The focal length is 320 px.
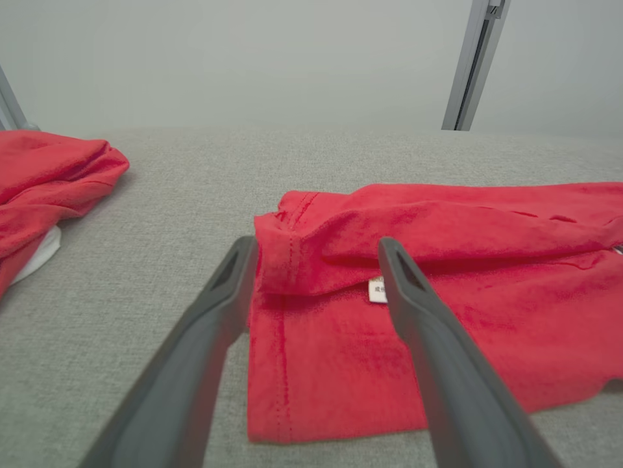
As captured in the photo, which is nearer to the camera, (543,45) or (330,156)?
(330,156)

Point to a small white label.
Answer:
(376, 289)

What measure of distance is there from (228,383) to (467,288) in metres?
0.138

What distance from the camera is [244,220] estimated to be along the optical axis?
239 mm

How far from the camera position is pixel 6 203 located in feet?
0.715

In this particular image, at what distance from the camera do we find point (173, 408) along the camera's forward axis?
60 millimetres

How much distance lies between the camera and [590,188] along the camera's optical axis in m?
0.234

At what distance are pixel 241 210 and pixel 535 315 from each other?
20.5 centimetres

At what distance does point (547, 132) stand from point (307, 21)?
57.0cm

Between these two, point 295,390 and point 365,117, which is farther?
point 365,117

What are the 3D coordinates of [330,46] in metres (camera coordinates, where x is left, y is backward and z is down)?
(-0.037, -0.601, -0.364)

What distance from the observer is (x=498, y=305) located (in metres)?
0.171

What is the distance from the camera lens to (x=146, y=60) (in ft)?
2.125

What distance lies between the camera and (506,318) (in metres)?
0.167

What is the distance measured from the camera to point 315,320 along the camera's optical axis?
17.1 cm

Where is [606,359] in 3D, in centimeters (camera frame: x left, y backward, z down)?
(-14.7, -14.7, 6.3)

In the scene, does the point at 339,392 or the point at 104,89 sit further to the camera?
the point at 104,89

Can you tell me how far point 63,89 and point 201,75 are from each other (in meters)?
0.327
